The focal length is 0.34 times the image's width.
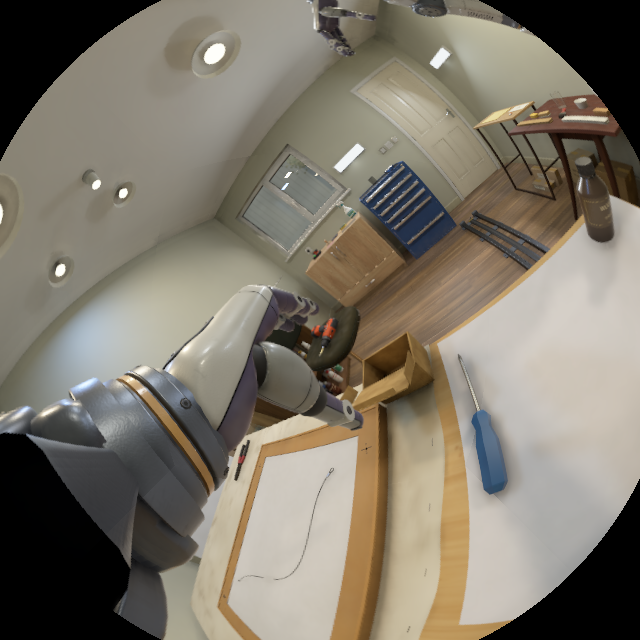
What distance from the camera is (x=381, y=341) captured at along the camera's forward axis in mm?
2014

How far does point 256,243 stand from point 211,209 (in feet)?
2.870

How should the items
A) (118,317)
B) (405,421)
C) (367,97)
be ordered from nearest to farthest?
1. (405,421)
2. (118,317)
3. (367,97)

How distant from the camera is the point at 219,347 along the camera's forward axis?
7.9 centimetres

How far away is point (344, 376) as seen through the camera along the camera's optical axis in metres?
2.047

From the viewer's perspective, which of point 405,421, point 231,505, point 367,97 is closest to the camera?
point 405,421

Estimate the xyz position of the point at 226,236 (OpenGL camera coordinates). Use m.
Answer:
(-1.354, 1.210, -2.758)

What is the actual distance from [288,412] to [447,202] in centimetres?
305.8

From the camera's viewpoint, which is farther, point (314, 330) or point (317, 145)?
point (317, 145)

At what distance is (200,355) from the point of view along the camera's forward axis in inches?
2.86

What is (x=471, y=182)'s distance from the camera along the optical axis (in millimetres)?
1958

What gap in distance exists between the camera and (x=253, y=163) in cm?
227.4

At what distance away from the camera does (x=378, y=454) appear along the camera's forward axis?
258mm

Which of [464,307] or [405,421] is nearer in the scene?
[405,421]

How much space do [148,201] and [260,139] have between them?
1693 millimetres

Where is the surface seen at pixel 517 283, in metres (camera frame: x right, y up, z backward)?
(0.315, 0.058, -0.237)

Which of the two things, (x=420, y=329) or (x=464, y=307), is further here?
(x=420, y=329)

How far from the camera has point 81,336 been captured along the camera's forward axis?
0.879 meters

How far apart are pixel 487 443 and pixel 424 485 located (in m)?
0.100

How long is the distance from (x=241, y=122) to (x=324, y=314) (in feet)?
9.189

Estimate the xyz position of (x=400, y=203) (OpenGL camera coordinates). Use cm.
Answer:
(87.5, 126.6, -199.3)

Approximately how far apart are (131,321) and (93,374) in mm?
558

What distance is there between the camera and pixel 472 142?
1.605m
